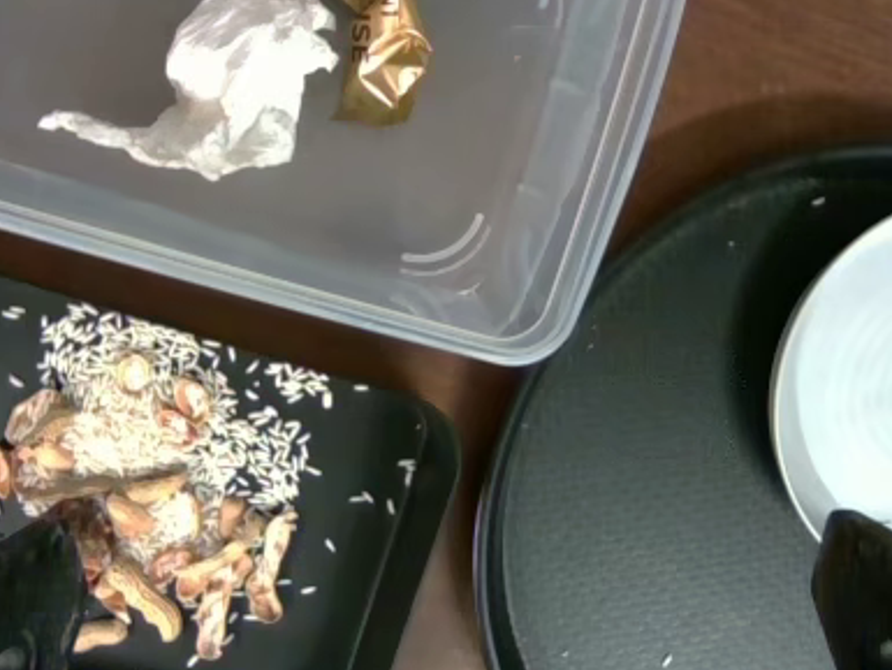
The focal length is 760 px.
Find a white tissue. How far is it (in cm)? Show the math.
Position in the image: (246, 54)
Edges: (140, 159), (328, 12)
Apparent size = sqrt((328 - 140)**2 + (159 - 12)**2) = 239 px
True size ~ 8.9 cm
Distance = focal length * true size / apparent size = 760 * 8.9 / 239 = 28.3 cm
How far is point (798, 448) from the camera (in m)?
0.351
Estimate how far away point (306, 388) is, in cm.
32.6
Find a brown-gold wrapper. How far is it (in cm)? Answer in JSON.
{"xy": [390, 40], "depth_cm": 28.5}
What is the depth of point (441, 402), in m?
0.336
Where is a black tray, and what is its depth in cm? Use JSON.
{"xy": [647, 545], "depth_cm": 35.1}
